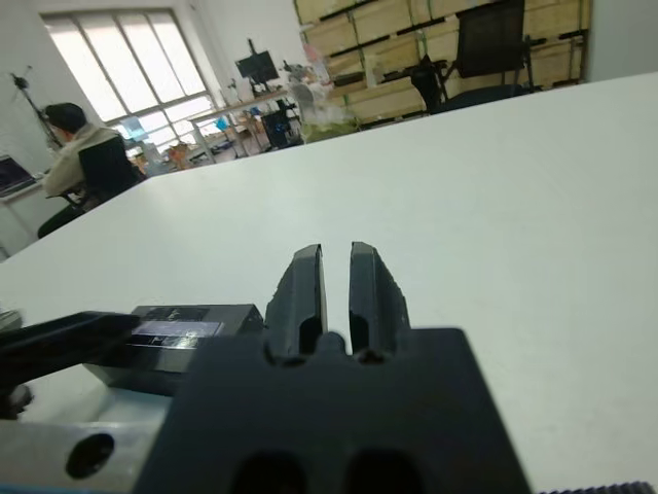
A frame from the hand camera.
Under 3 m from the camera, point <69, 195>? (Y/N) Y
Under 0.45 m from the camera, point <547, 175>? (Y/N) Y
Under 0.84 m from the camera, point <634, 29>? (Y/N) N
